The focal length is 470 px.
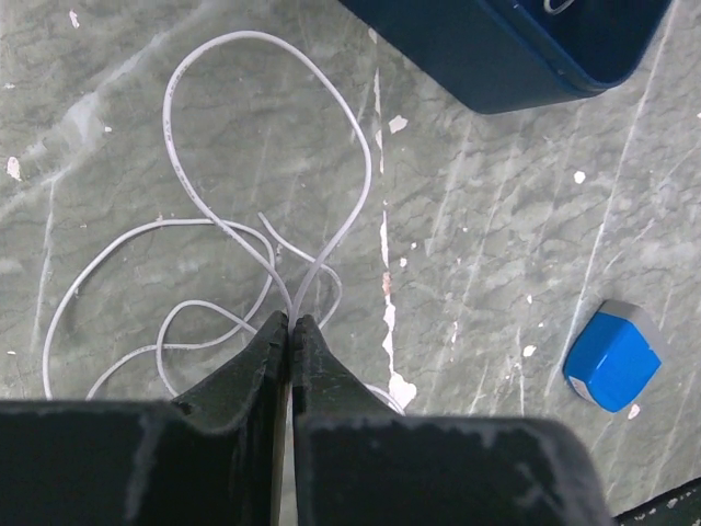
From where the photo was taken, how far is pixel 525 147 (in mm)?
236

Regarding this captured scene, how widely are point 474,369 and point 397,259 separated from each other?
0.077 meters

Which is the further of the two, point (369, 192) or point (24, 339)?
point (369, 192)

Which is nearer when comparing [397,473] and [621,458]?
[397,473]

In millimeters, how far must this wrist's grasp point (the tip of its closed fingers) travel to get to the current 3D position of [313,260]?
53

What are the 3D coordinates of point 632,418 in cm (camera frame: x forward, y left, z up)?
(31.0, -17.7, -9.8)

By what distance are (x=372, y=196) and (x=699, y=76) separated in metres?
0.217

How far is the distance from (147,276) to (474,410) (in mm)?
176

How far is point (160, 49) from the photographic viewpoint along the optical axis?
0.159 meters

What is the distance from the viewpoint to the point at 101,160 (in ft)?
0.512

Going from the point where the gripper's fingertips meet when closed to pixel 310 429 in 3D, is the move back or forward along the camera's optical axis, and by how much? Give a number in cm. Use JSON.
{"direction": "back", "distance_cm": 11.5}

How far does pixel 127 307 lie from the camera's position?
167 millimetres

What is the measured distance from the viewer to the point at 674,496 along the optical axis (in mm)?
347

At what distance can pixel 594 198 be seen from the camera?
0.262m

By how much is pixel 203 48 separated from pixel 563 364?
0.797ft

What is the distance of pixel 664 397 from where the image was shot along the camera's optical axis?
32.1 centimetres

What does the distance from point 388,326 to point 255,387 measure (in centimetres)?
13.8

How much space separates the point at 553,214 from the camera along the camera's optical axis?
0.251 m

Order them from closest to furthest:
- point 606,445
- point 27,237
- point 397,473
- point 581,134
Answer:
point 397,473 → point 27,237 → point 581,134 → point 606,445

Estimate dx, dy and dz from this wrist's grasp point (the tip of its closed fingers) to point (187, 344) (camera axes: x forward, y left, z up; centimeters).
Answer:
(3.1, 4.5, -1.3)

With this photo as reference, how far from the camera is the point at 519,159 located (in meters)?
0.235

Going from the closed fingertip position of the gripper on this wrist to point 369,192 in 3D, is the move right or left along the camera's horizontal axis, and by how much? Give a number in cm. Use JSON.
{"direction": "right", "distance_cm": 2.6}

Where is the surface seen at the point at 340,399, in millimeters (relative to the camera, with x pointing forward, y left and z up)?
(80, 2, -23)

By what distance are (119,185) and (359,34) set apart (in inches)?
4.33

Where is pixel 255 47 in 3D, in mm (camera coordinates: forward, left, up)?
(173, 35, 80)

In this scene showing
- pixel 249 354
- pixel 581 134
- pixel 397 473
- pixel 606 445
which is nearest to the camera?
pixel 397 473

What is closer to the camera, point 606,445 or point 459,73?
point 459,73
